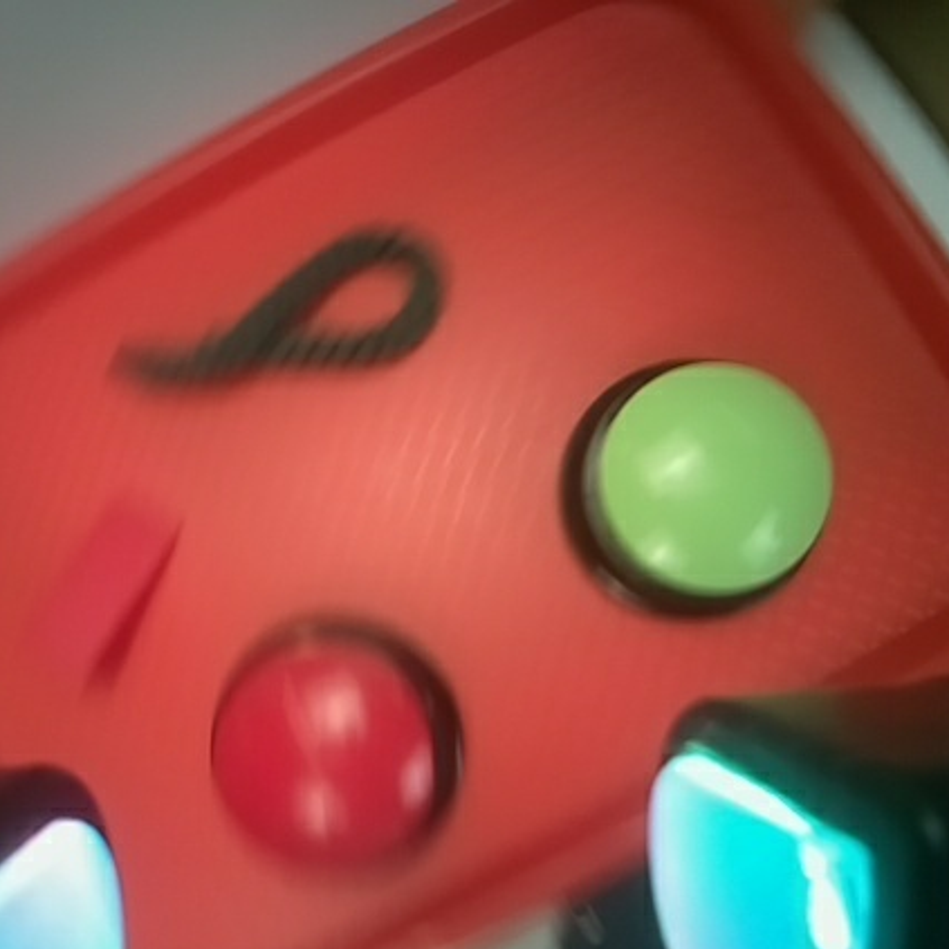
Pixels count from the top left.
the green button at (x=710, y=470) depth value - 230 millimeters
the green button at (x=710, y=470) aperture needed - 77 millimeters
